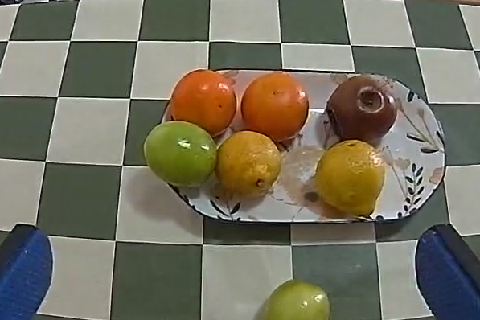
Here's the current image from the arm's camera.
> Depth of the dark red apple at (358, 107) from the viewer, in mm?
Estimated at 446 mm.
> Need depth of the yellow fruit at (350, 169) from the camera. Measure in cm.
I'd say 40.9 cm.
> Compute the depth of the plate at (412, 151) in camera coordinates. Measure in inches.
I'd say 18.9 in.
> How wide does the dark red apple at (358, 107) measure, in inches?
Close to 2.5 in.
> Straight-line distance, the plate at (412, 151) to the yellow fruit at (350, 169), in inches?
Somewhere around 4.3 in.
